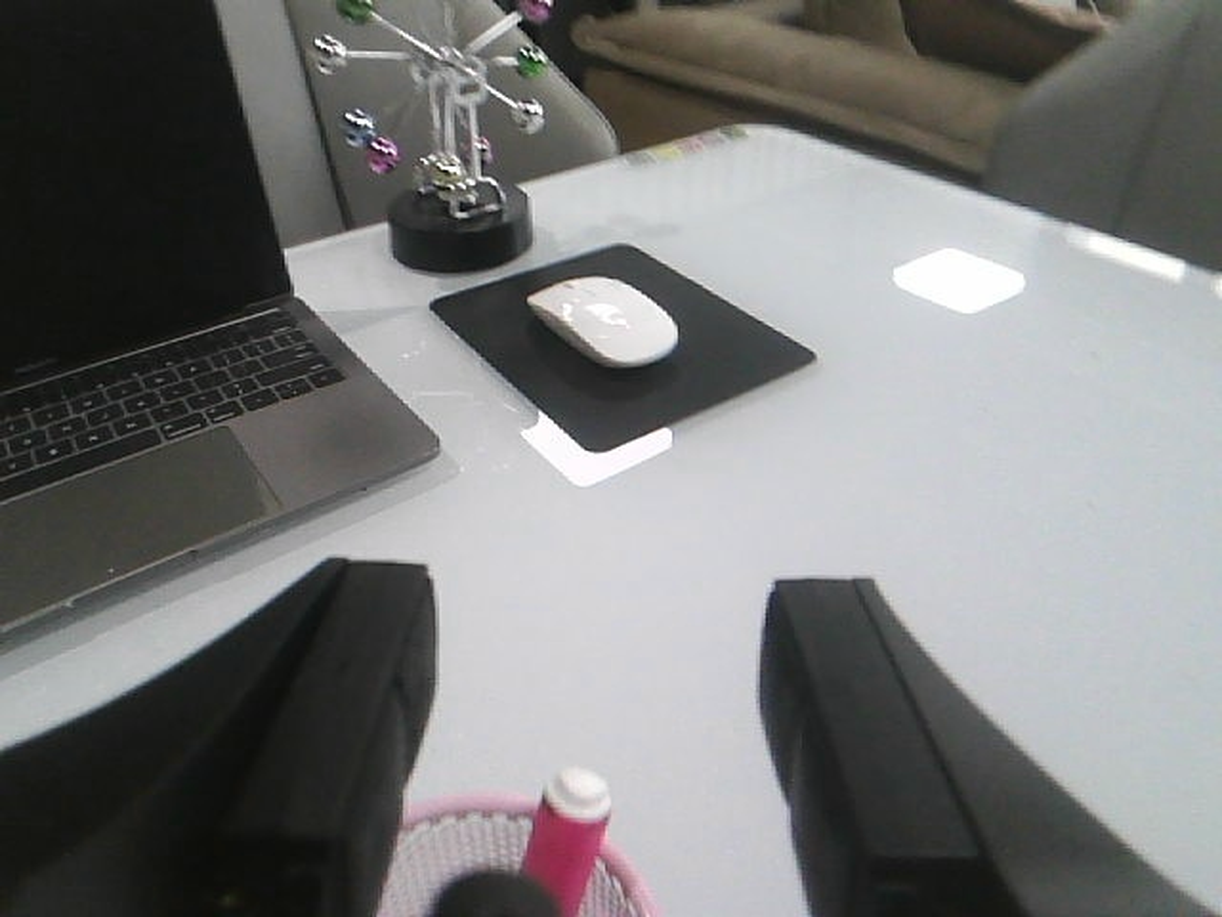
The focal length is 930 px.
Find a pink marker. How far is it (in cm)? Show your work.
Location: (575, 807)
Edges: (532, 832), (601, 850)
Span in the image = sqrt((601 - 532)**2 + (850 - 832)**2) = 71 px
Physical span ~ 1.6 cm
Distance from the camera = focal length * physical span / span in the image = 930 * 1.6 / 71 = 21.0 cm
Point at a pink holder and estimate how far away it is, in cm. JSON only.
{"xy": [455, 835], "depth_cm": 22.9}
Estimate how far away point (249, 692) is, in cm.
8.3
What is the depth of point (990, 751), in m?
0.08
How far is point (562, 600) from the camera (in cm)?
40.8
